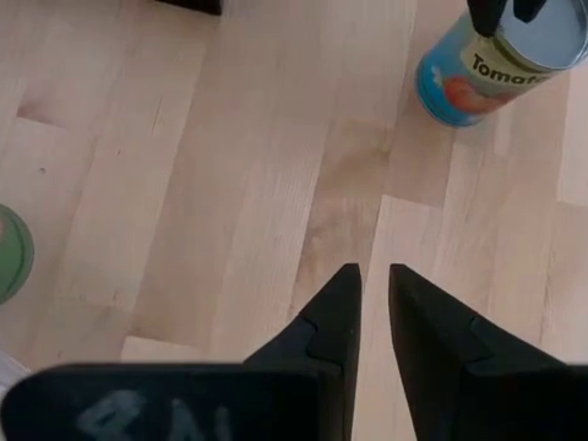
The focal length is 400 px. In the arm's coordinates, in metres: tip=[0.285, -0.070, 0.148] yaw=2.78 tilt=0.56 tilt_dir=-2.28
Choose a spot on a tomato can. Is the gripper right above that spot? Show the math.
Tomato can: pixel (508, 55)
Going straight down, the gripper lands at: (306, 285)
Gap right in the picture ≈ 0.094 m
Gap up in the picture ≈ 0.122 m
Picture right, in the arm's axes = (cos(yaw), sin(yaw)) = (cos(2.78), sin(2.78)) = (-0.935, 0.354)
Picture up, in the arm's axes = (-sin(yaw), cos(yaw)) = (-0.354, -0.935)
Move = gap right × picture right + gap up × picture up = 0.094 × (-0.935, 0.354) + 0.122 × (-0.354, -0.935) = (-0.131, -0.081) m
New position = tip + move = (0.285, -0.070) + (-0.131, -0.081) = (0.154, -0.151) m
Distance to move = √((-0.131)² + (-0.081)²) = 0.154 m
Lined up (within 0.02 m)? 0.154 ≥ 0.02, so no
